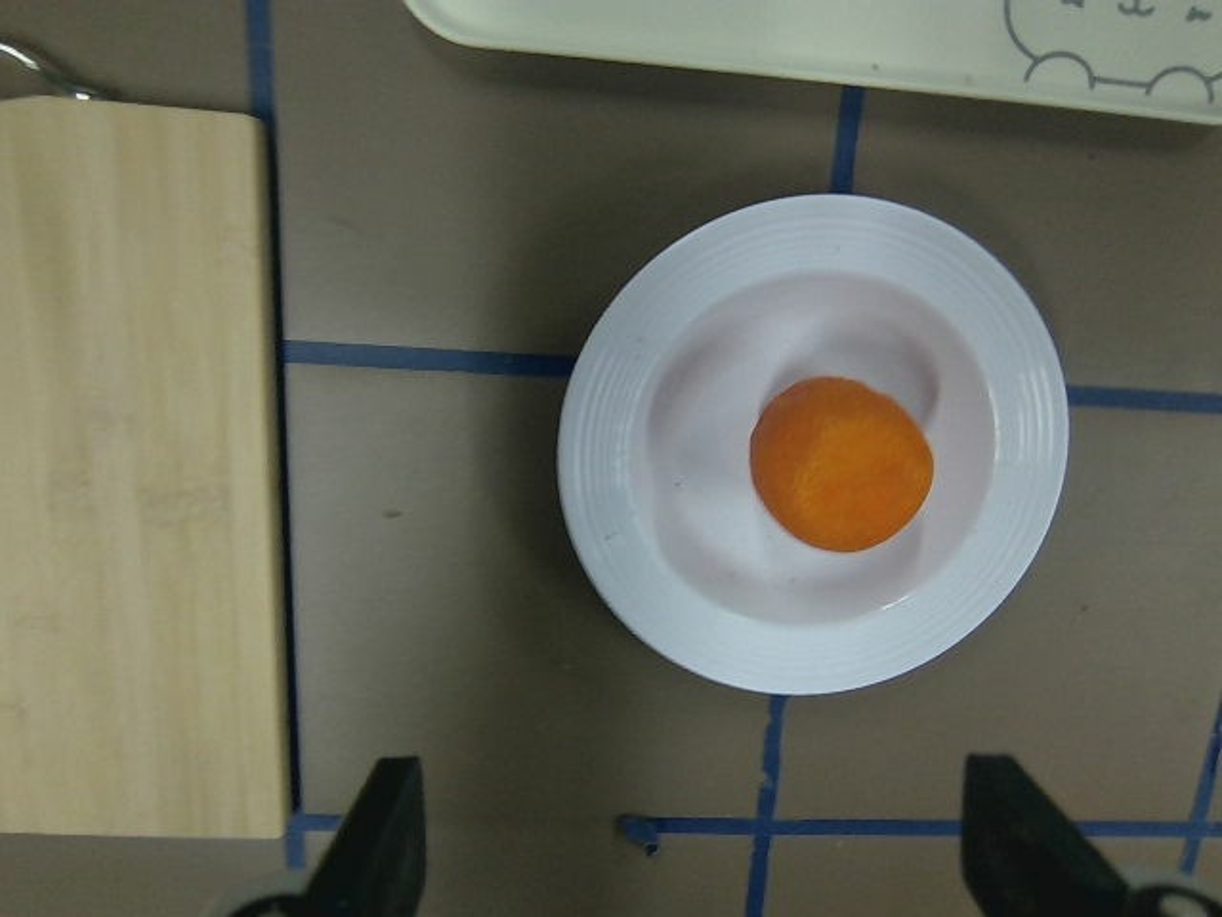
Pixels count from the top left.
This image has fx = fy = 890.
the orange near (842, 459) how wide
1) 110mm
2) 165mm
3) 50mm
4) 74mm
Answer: 4)
